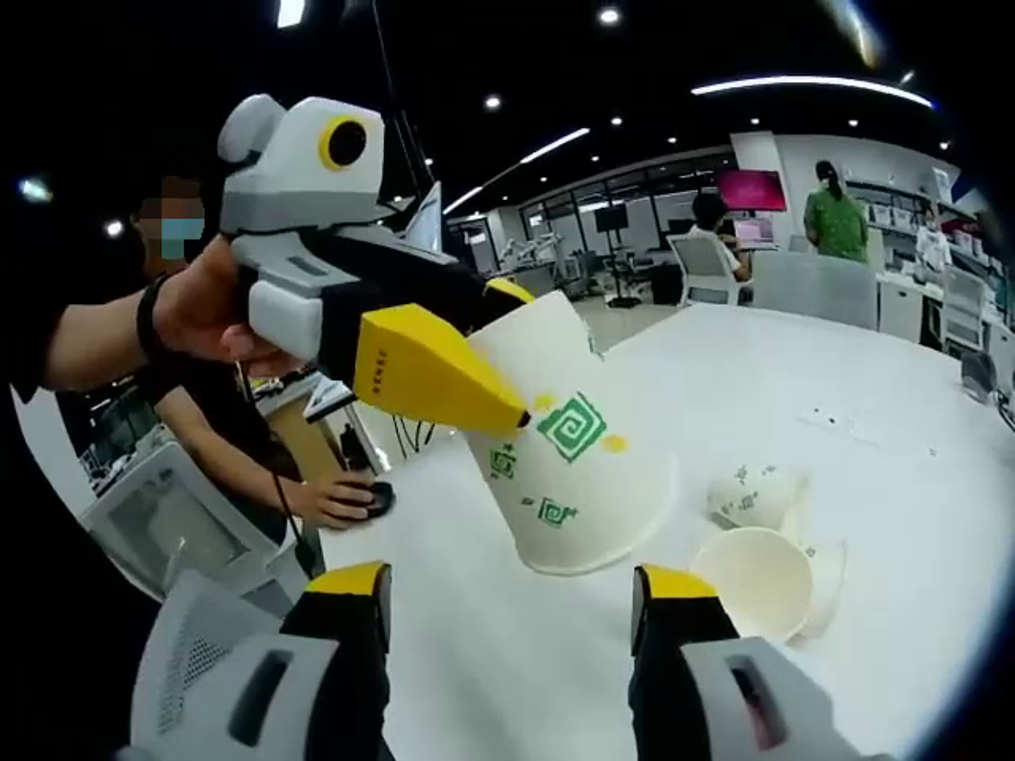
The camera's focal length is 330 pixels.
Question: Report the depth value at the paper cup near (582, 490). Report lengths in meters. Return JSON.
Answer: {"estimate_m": 0.094}

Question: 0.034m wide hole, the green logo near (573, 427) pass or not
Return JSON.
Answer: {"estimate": true}

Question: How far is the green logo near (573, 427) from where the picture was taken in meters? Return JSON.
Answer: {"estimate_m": 0.093}

